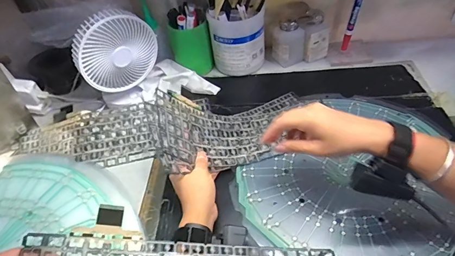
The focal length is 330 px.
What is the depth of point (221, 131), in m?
0.531
